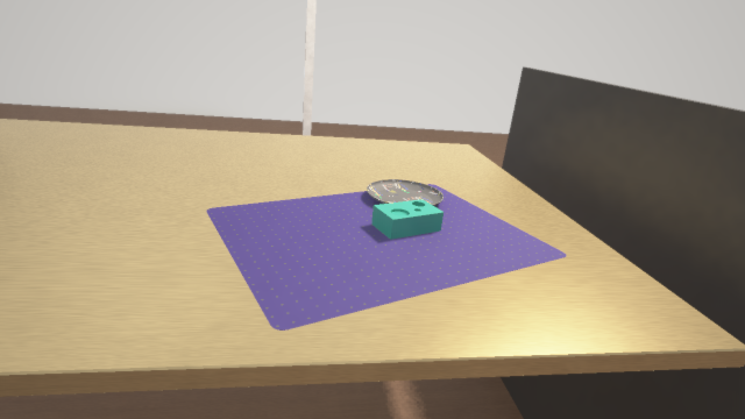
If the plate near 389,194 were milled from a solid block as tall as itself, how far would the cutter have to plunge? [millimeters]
14
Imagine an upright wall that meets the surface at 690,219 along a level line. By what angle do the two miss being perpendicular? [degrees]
90
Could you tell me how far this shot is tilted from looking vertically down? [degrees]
68
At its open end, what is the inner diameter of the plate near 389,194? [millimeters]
159
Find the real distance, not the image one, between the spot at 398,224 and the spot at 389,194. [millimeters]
205
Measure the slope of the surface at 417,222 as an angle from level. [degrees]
89
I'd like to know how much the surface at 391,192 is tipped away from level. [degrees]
2
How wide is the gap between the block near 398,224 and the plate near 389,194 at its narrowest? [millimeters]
10
